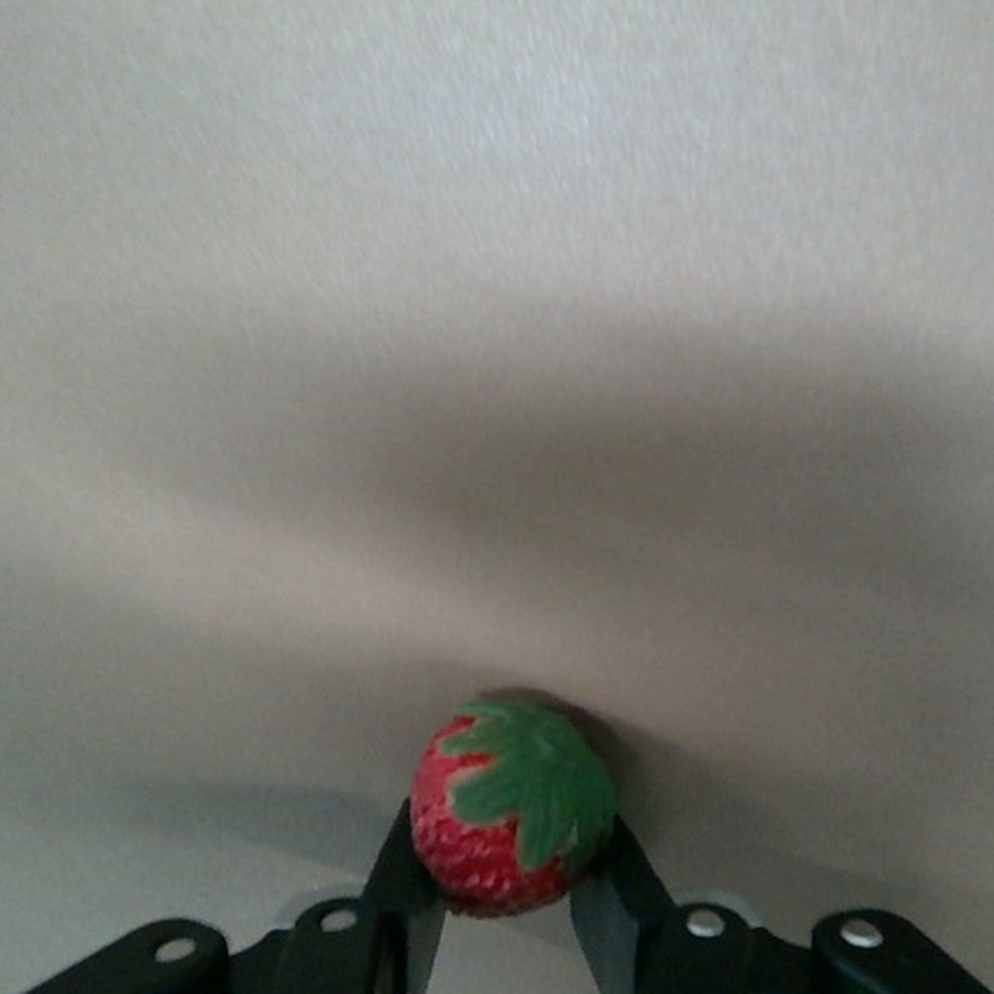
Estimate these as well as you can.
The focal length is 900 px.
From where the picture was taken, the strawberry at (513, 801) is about 5 inches away.
